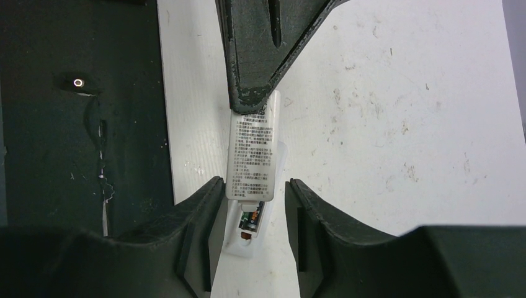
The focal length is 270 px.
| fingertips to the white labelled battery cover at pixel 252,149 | 0.02 meters |
